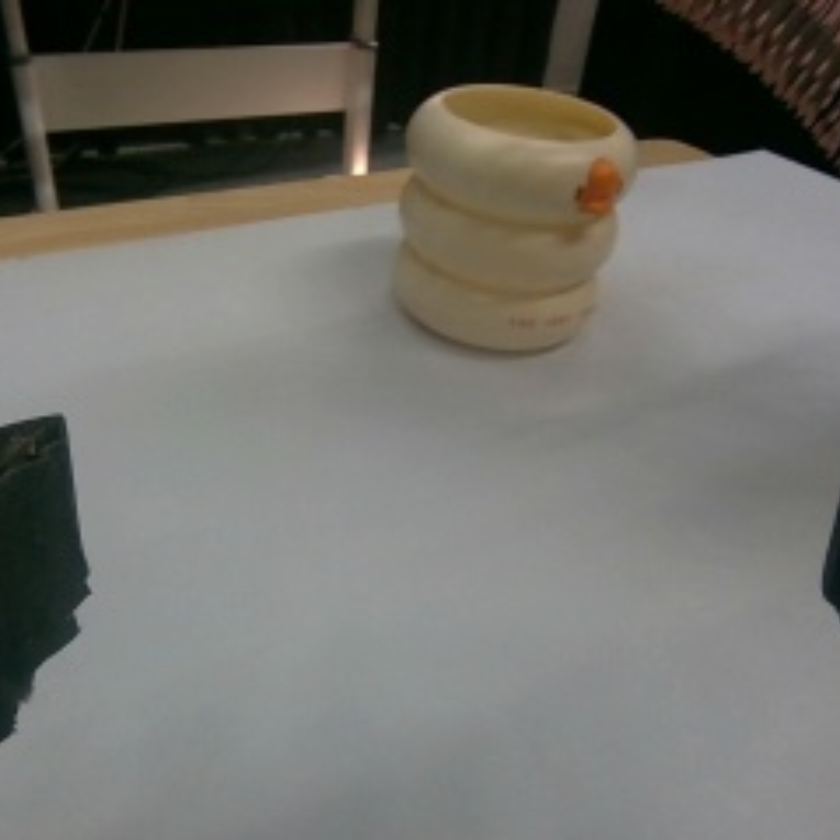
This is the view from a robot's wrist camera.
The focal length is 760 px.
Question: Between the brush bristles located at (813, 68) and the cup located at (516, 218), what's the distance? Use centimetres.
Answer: 12.9 cm

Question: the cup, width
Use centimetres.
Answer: 9.8 cm

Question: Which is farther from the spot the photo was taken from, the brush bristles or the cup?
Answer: the cup

